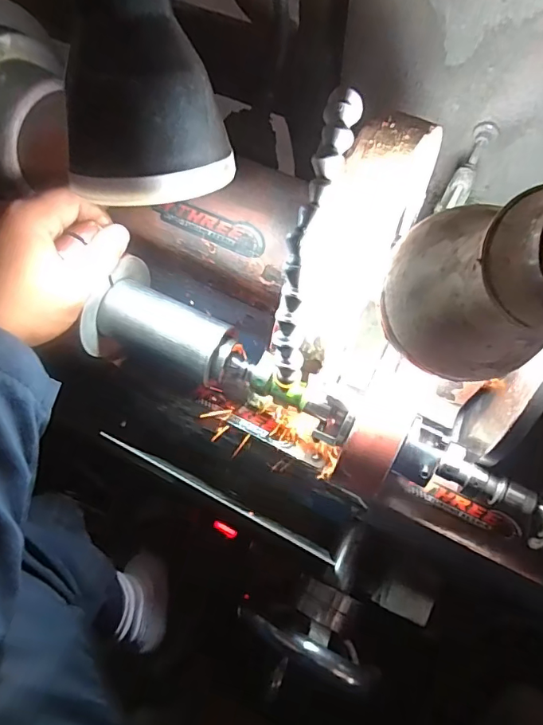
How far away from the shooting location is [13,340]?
29.0cm

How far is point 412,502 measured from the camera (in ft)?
1.159

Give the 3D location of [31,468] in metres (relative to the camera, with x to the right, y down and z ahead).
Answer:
(-0.166, 0.073, 0.338)

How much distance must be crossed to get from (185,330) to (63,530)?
1.137 feet

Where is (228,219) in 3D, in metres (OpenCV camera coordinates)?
(-0.031, -0.103, 0.351)

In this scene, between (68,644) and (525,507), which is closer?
(525,507)

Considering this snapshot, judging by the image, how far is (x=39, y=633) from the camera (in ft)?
1.189

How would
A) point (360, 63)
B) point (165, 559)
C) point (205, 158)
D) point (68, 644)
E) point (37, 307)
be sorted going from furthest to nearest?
point (165, 559)
point (360, 63)
point (68, 644)
point (37, 307)
point (205, 158)

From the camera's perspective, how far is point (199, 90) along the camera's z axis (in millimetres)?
223

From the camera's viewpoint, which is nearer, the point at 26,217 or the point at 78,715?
the point at 26,217

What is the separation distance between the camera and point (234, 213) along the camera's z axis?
0.350 m

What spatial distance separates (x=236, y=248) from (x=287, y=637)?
307mm

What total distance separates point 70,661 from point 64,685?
0.016 metres

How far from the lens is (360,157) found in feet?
0.905

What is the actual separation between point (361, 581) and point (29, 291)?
374 mm

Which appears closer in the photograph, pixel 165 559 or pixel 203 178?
pixel 203 178

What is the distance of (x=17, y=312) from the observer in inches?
11.32

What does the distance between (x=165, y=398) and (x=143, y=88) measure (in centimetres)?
22.9

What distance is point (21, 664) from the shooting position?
1.123 ft

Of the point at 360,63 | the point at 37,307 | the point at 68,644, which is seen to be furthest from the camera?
the point at 360,63

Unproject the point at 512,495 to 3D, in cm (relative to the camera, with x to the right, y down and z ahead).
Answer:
(15.1, 8.3, 30.6)

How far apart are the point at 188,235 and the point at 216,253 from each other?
2.6 centimetres

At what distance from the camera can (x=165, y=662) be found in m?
0.727
